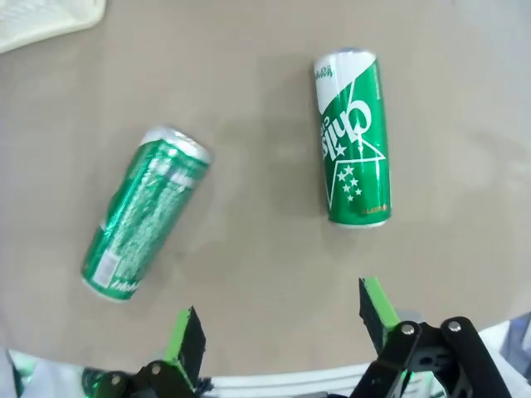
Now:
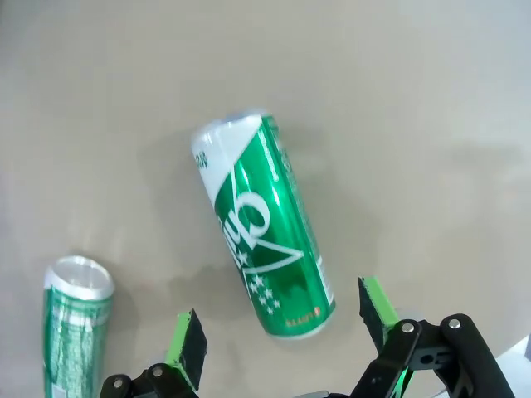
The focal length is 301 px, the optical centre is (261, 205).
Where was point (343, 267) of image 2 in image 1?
hidden
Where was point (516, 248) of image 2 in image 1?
[505, 243]
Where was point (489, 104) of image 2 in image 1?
[500, 121]
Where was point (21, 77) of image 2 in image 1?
out of view
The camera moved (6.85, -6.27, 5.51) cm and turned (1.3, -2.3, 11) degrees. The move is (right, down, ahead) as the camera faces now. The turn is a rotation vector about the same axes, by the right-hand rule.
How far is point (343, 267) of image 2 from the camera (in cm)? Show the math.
Same point in image 1: hidden, so can't triangulate
Estimated depth ~ 22.7 cm
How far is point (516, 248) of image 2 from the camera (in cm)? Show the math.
Same point in image 1: (505, 243)
Lens distortion: too large to triangulate
Estimated depth ~ 28.3 cm
